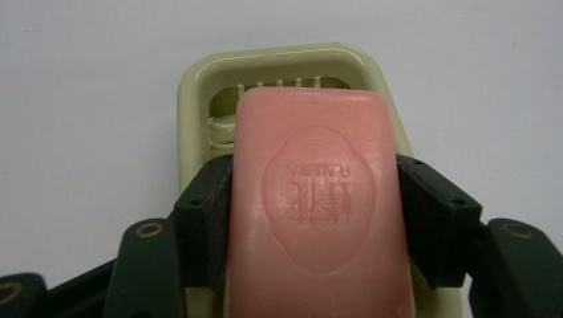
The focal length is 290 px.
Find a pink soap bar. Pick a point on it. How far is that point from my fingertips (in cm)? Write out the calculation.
Where the fingertips would meet: at (306, 178), depth ~ 11.4 cm
Pink soap bar: at (318, 257), depth ~ 6.8 cm
Forward = object depth - fingertip depth = 6.8 - 11.4 = -4.6 cm
Right of the fingertips ~ -0.1 cm
Down from the fingertips ~ 1.6 cm
Total distance = sqrt(forward**2 + right**2 + down**2) = sqrt((-4.6)**2 + (-0.1)**2 + 1.6**2) = 4.9 cm
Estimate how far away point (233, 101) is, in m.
0.13
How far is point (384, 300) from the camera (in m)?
0.07
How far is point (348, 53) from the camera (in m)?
0.12
